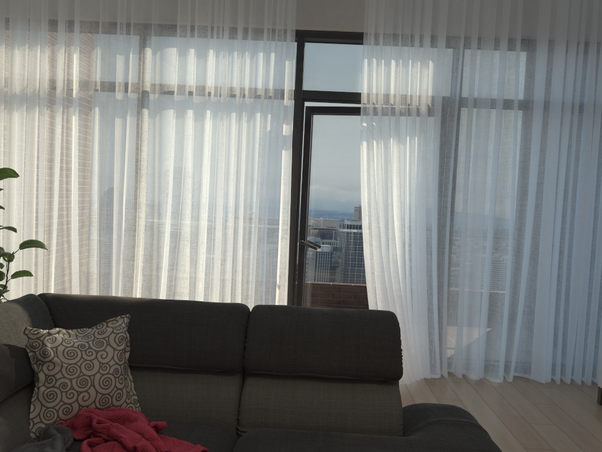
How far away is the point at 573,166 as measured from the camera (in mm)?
3665

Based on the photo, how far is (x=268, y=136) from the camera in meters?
3.82

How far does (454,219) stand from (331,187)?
0.98m

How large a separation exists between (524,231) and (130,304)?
2743 millimetres

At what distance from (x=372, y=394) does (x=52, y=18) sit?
3.47 m

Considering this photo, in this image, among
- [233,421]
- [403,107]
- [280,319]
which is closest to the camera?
[233,421]

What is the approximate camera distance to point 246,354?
2.11 metres

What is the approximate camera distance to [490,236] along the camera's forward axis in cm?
371

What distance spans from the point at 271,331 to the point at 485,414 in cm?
173

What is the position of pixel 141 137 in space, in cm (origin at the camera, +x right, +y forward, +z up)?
(-117, 385, 65)

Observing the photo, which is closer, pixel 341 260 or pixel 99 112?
pixel 99 112

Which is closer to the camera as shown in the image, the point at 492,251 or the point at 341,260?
the point at 492,251

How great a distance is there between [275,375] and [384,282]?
1536mm

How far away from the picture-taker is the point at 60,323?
2.17 meters

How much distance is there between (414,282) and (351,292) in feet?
2.20

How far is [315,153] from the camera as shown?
13.7 feet

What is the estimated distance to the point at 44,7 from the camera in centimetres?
366

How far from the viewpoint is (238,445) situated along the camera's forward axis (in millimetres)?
1812

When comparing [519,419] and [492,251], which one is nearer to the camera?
[519,419]

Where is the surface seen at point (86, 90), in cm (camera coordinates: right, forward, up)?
(-153, 372, 97)

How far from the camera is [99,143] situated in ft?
12.2

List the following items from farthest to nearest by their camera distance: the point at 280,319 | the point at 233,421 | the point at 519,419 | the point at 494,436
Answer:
the point at 519,419
the point at 494,436
the point at 280,319
the point at 233,421

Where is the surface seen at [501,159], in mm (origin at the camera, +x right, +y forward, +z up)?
(1440, 3751, 480)
